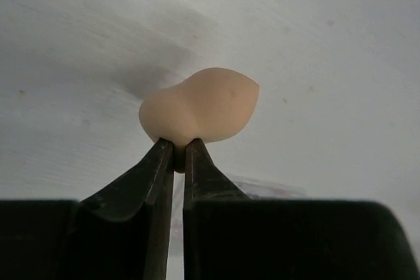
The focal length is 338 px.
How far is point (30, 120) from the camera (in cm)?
16.8
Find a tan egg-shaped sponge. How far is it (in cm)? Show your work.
Location: (200, 106)
Endpoints: (153, 142), (246, 76)
Size in the image = sqrt((246 - 153)**2 + (142 - 76)**2) = 114 px
Real size ~ 5.1 cm
Distance = focal length * real size / size in the image = 338 * 5.1 / 114 = 15.1 cm
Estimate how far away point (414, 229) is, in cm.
38.0
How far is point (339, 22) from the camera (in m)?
0.209
